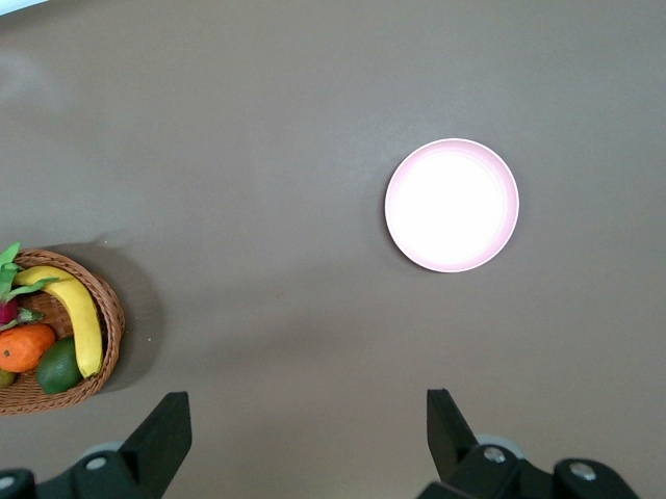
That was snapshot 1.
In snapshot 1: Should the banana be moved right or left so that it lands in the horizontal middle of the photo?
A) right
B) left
A
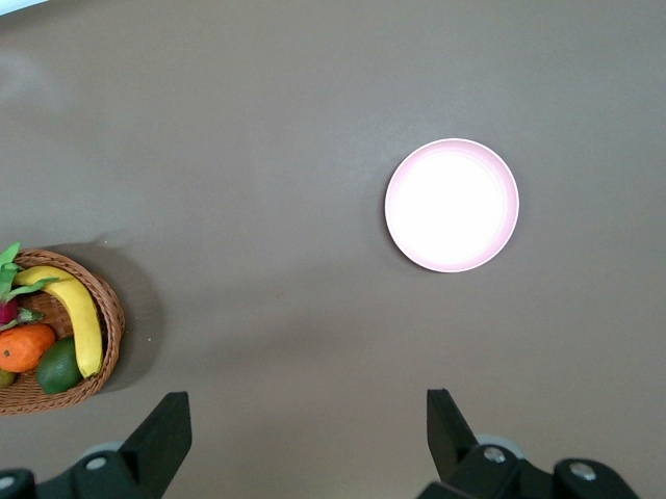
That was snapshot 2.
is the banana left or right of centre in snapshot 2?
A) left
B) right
A
